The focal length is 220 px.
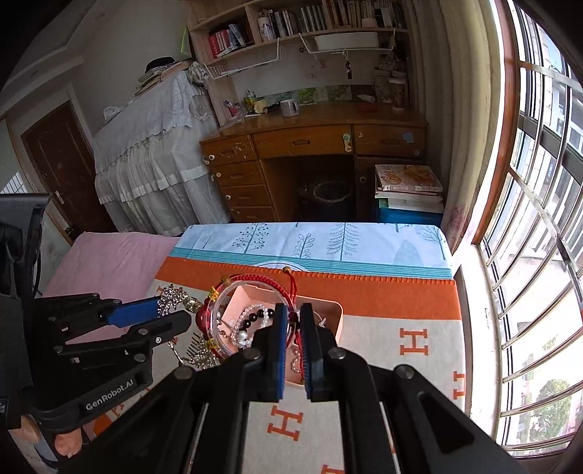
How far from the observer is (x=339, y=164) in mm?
1368

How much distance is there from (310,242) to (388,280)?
181mm

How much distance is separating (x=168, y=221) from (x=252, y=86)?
1184mm

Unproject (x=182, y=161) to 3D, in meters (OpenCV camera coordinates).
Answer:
(-0.662, -0.542, 1.152)

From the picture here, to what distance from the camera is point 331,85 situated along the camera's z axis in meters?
1.123

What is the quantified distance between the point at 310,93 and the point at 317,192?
69.1 centimetres

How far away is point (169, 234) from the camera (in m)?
1.594

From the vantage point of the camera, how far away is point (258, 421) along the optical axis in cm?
24.8

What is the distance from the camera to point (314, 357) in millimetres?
76

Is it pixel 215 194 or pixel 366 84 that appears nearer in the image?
pixel 366 84

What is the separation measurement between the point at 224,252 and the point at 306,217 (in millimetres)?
1041

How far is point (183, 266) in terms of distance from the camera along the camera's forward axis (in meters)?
0.501

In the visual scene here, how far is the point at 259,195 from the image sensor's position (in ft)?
4.278

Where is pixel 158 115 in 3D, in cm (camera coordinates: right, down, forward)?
(-86.3, -88.0, 105.1)

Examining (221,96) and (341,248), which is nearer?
(341,248)

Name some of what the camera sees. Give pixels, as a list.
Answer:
- red-corded bangle [251,313]

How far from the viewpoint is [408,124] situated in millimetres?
744

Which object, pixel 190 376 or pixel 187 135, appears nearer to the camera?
pixel 190 376
